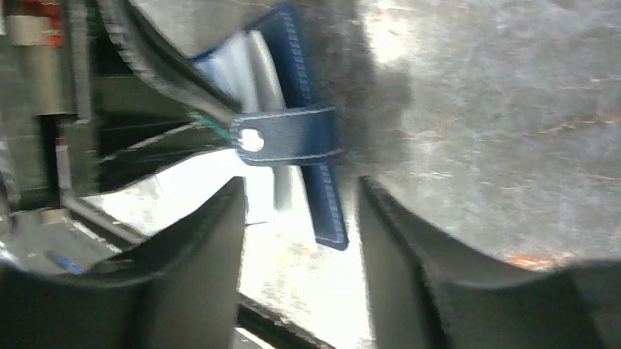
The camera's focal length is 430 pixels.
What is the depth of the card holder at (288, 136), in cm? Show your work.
Real size ≈ 4.2 cm
Opposite edges: (233, 142), (335, 122)
Size in pixels = √((335 - 233)² + (142 - 122)²) = 104 px
Depth = focal length · real size / size in pixels = 430 · 4.2 / 104 = 17.4 cm
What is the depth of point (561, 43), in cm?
14.8
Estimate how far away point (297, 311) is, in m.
0.27
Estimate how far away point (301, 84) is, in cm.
17.4
